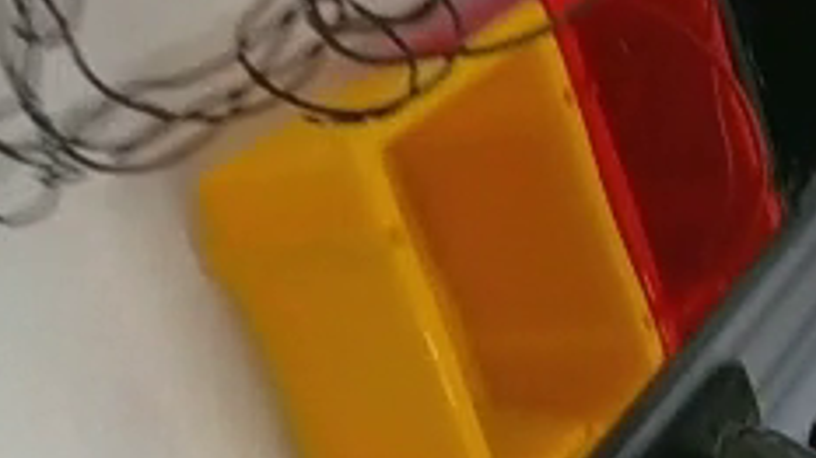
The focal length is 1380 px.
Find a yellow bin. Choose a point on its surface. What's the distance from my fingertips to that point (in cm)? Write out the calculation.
Where the fingertips would meet: pixel (304, 456), depth: about 14.9 cm
Yellow bin: pixel (337, 242), depth: about 40.6 cm
Ahead = object depth - fingertip depth = 40.6 - 14.9 = 25.7 cm
Right of the fingertips: about 0.7 cm
Down from the fingertips: about -3.3 cm
Straight-line distance = sqrt(ahead^2 + right^2 + down^2) = sqrt(25.7^2 + 0.7^2 + (-3.3)^2) = 25.9 cm
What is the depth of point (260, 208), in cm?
42.4
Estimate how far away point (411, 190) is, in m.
0.522
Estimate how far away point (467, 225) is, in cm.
51.7
